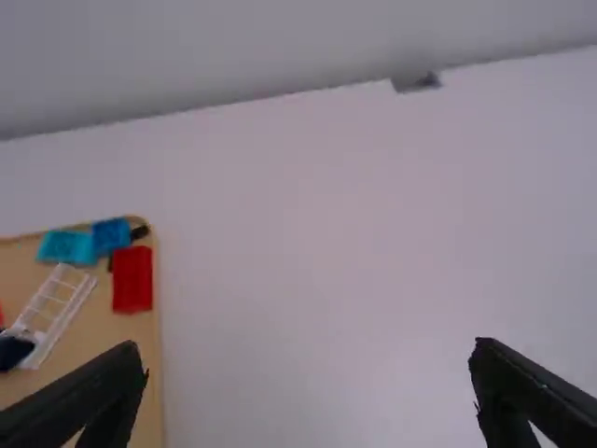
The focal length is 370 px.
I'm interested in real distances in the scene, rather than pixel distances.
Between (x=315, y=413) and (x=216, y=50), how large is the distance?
1.365 ft

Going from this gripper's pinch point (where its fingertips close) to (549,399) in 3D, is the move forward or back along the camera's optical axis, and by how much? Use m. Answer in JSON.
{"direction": "back", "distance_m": 0.030}

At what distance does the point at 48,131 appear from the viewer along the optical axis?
0.493 metres

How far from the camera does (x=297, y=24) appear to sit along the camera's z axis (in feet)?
1.419

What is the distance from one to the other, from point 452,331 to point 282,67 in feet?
1.247

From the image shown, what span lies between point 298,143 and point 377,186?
0.112 m

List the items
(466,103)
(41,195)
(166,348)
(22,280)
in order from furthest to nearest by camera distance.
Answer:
(466,103)
(41,195)
(22,280)
(166,348)

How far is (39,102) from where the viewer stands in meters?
0.454

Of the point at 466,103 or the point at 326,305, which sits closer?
the point at 326,305

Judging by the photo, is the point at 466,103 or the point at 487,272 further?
the point at 466,103

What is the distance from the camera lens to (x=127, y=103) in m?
0.480

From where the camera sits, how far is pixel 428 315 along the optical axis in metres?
0.357

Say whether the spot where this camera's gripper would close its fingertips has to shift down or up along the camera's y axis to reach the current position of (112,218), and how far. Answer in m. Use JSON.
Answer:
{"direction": "up", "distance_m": 0.044}

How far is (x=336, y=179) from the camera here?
0.429 metres

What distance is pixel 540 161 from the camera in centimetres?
43.2

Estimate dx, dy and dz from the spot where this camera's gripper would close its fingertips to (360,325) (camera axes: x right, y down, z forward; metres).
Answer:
(0.052, 0.061, 0.260)

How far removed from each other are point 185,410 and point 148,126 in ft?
1.133

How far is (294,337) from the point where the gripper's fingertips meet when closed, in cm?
26.7

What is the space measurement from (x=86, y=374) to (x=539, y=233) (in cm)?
43.7

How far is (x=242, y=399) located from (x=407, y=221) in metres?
0.246

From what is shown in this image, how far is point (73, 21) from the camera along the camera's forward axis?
1.245 ft

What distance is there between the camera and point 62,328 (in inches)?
13.98

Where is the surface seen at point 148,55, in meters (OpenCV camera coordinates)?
(-0.187, -0.204, 0.428)

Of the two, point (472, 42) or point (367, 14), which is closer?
point (367, 14)

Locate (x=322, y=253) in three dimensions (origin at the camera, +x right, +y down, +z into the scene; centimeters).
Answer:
(1.7, 2.7, 38.9)

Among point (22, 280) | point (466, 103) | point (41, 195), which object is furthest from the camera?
point (466, 103)

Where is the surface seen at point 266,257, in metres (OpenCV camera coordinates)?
(-0.043, 0.031, 0.389)
